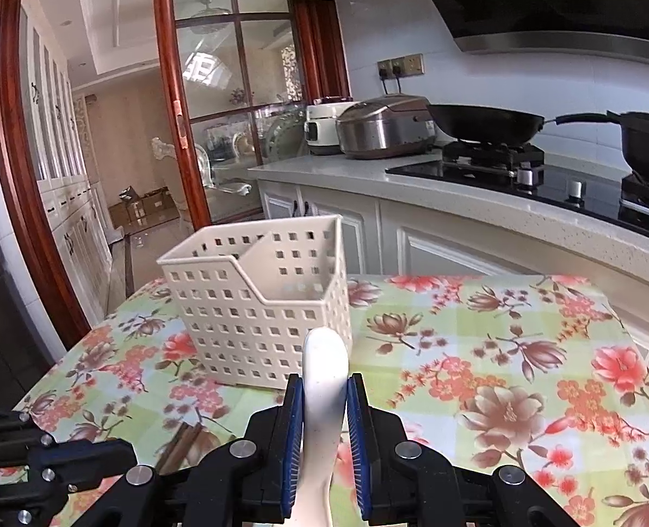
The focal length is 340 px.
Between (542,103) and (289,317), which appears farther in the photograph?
(542,103)

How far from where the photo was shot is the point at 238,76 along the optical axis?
4.515ft

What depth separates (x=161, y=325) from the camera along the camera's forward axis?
459mm

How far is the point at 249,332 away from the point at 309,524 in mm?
177

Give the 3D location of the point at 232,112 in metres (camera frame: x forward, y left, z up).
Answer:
(1.418, 0.423, 0.712)

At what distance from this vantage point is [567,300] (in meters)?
0.372

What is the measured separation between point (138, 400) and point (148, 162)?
19.276ft

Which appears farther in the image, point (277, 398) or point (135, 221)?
point (135, 221)

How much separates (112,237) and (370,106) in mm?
4350

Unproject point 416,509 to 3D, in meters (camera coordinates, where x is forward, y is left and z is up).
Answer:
(0.056, -0.020, -0.053)

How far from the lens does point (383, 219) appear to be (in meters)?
0.791

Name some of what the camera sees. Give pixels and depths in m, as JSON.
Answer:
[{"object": "white spoon", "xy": [316, 434], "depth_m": 0.114}]

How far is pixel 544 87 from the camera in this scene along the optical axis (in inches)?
30.12

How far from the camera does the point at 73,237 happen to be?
170.9 centimetres

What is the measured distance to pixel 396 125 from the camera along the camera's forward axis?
3.300ft

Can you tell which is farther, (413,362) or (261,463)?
(413,362)

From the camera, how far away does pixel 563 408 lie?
0.741 feet

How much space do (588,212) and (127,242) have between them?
469.9 centimetres
